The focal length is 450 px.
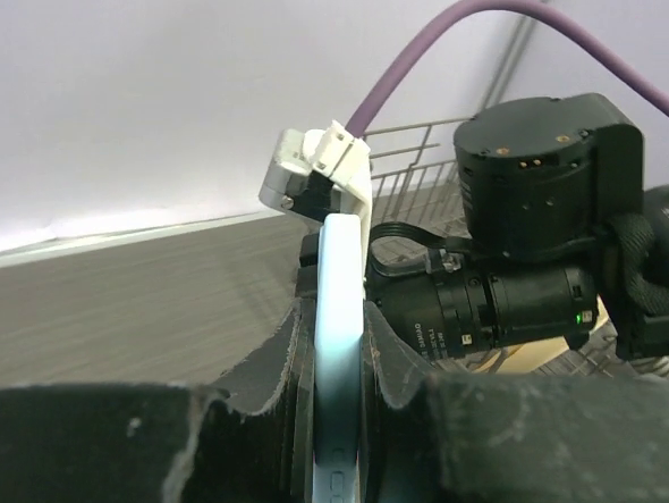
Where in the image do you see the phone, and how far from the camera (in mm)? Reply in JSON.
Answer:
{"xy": [337, 323], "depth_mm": 108}

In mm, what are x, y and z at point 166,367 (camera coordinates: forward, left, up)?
(504, 190, -131)

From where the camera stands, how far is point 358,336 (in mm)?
108

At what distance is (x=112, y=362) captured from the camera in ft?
1.619

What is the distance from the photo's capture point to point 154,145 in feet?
2.014

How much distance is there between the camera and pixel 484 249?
0.208 m

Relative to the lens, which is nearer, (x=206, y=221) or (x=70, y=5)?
(x=70, y=5)

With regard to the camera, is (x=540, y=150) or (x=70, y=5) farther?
(x=70, y=5)

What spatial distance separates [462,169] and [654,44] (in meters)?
0.713

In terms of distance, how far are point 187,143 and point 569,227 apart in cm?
56.5

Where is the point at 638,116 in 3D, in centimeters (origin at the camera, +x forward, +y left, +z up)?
(70.7, -49.6, 22.0)

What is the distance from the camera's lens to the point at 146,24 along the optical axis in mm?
513

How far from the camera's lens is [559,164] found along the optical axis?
0.547 feet

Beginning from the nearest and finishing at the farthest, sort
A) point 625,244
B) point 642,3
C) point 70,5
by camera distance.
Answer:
point 625,244 < point 70,5 < point 642,3

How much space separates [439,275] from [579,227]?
6.6 cm

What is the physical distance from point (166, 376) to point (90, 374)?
0.253 ft

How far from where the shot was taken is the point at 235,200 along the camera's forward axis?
2.460 feet

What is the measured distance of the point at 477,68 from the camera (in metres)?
0.850
